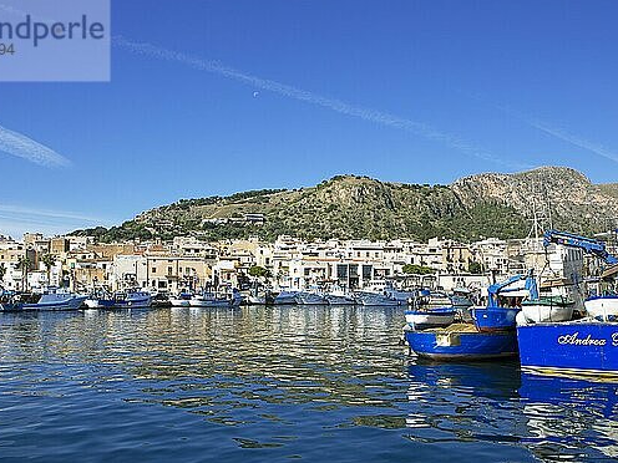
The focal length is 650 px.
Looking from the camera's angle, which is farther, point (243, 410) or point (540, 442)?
point (243, 410)

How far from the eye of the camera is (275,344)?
3323 centimetres

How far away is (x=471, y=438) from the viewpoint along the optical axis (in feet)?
41.0

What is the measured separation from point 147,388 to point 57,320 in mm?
41540

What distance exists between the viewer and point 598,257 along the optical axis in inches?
1165

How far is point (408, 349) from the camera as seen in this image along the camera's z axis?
1170 inches

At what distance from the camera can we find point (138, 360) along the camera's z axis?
2546 centimetres

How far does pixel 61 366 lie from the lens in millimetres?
23312

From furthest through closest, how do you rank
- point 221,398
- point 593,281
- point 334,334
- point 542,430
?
point 334,334 > point 593,281 > point 221,398 > point 542,430

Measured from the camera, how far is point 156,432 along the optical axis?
507 inches

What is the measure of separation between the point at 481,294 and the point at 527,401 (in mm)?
30575

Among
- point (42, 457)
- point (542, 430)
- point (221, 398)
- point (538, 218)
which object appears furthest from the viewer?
point (538, 218)

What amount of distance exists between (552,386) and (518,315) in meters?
4.96

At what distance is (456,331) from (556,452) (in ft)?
43.5

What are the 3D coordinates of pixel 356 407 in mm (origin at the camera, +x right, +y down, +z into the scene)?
(1142, 4207, 15477)

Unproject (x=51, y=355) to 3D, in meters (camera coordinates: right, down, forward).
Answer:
(-10.89, 5.25, 27.23)

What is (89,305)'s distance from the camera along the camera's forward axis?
259 feet

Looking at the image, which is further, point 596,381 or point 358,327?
point 358,327

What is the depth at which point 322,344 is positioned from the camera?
33278 millimetres

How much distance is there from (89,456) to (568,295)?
20744 mm

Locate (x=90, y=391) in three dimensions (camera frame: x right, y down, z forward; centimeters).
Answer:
(-604, 443, 1779)

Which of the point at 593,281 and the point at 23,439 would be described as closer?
the point at 23,439

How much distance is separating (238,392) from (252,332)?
23865 mm
